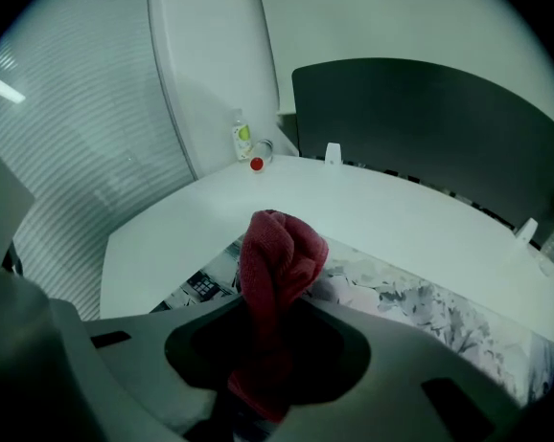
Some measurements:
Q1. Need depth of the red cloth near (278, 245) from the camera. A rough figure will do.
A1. 0.09 m

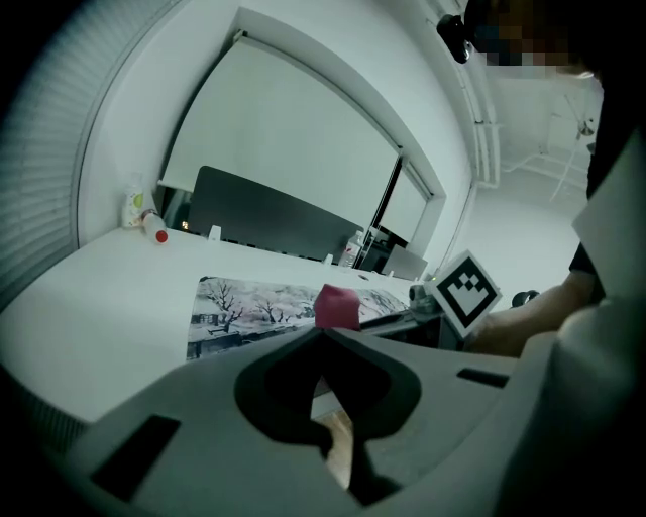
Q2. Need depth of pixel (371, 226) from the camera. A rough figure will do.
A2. 1.26 m

